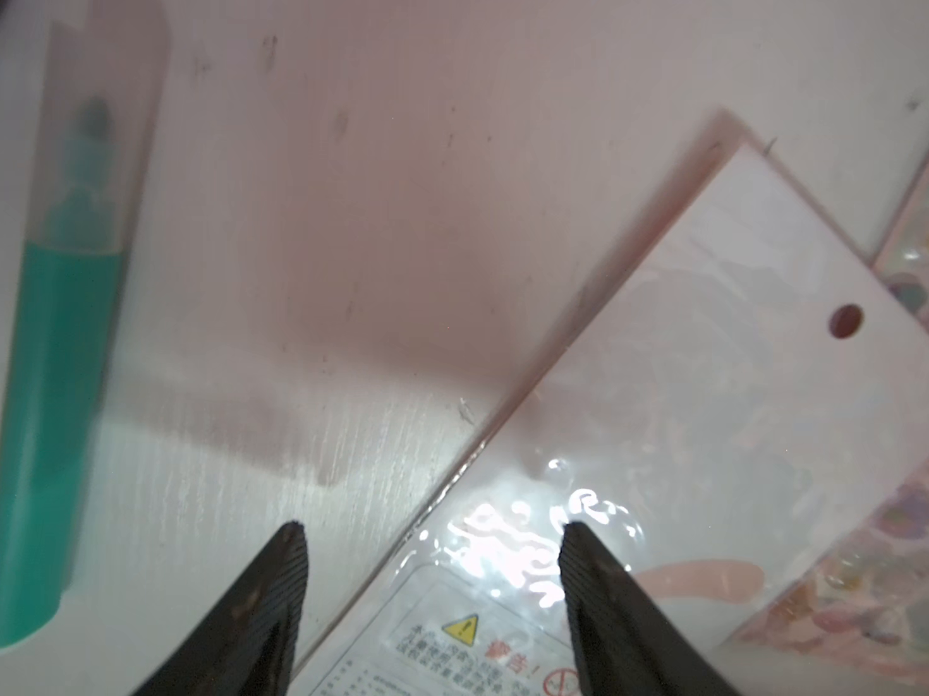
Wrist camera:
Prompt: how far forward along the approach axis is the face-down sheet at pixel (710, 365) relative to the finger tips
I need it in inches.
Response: Looks like 1.1 in.

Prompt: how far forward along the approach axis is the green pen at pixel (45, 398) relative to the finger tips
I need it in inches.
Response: Looks like 0.4 in.

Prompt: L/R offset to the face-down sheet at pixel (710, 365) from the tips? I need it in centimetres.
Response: For the face-down sheet at pixel (710, 365): 7.0 cm to the right.

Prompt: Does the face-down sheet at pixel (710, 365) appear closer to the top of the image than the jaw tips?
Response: Yes.

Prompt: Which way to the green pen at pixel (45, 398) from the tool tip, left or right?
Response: Going by the photo, left.

